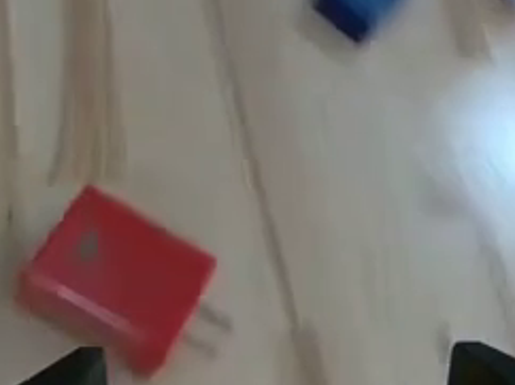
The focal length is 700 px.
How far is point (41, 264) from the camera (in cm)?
23.3
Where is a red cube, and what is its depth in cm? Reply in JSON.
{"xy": [118, 281], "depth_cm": 24.1}
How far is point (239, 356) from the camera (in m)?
0.268
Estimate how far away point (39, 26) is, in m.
0.296
